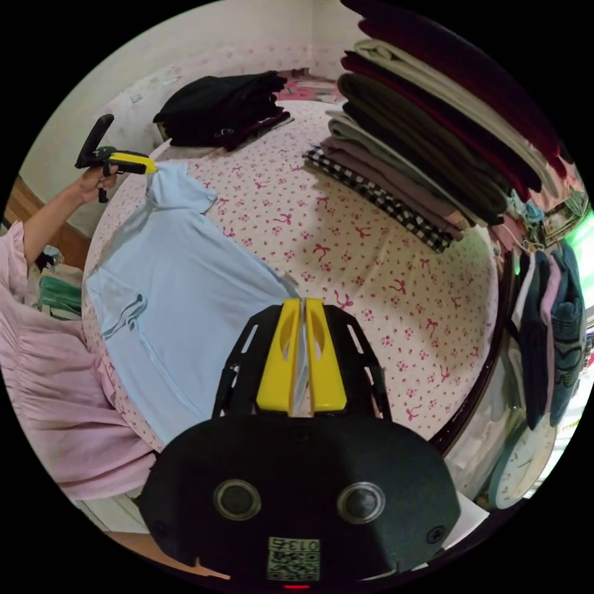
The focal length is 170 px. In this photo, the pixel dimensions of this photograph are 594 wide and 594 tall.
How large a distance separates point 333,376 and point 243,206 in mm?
336

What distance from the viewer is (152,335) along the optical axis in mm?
236

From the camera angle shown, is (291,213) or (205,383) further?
(291,213)

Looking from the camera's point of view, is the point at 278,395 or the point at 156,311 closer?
the point at 278,395

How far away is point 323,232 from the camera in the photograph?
0.923ft

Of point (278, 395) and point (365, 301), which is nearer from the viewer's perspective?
point (278, 395)

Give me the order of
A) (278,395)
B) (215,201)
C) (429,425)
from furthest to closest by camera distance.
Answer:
(215,201), (429,425), (278,395)

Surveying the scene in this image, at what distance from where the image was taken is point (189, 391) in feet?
0.709

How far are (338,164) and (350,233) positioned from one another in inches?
6.17

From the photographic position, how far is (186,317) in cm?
24.4

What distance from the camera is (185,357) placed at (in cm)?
22.9

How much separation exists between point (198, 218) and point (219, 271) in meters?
0.141

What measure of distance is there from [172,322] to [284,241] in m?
0.232

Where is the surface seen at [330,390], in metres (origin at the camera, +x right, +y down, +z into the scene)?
(0.013, 0.035, 0.063)

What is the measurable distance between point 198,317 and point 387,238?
351 mm

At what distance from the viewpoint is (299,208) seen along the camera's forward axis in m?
0.294

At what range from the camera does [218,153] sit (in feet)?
1.148

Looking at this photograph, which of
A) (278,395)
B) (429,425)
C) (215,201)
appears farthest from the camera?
(215,201)

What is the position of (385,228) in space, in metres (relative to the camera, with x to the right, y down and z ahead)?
(0.164, -0.138, 0.286)

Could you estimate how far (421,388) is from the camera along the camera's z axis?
0.220 m

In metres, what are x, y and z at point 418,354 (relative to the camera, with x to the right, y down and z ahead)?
(0.196, 0.086, 0.234)

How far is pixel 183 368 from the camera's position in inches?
8.86

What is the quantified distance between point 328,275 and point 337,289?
1.03 inches
